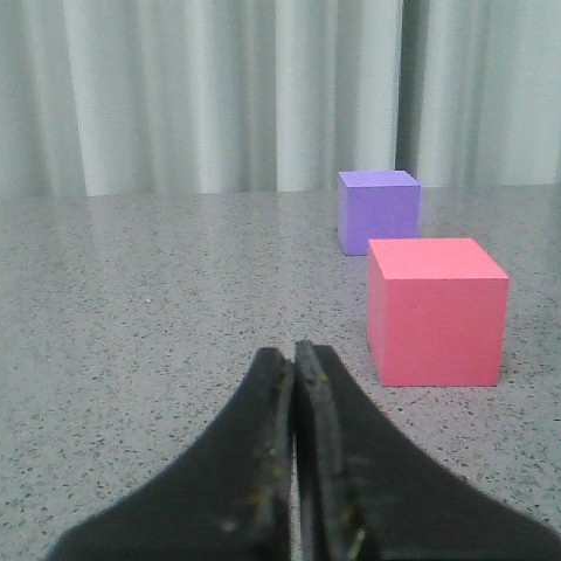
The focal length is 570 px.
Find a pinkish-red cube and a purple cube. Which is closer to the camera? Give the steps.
Pinkish-red cube: pixel (437, 291), depth ≈ 27.7 cm
Purple cube: pixel (378, 201), depth ≈ 46.6 cm
Compare the depths: 27.7 < 46.6
Answer: pinkish-red cube
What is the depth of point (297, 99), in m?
0.664
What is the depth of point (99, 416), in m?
0.276
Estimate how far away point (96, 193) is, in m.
0.683
